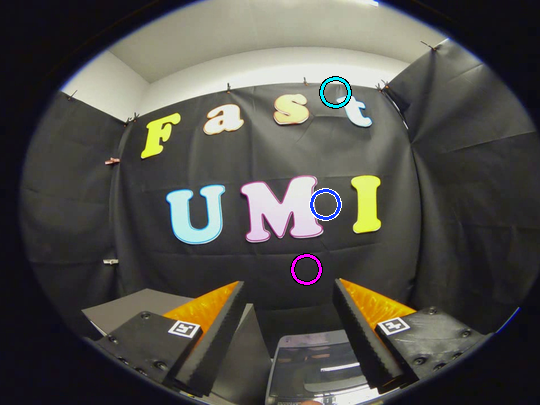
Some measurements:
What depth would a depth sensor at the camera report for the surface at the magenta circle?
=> 78cm
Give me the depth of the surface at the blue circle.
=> 81cm
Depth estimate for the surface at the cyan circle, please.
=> 90cm
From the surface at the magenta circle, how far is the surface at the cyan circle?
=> 117cm
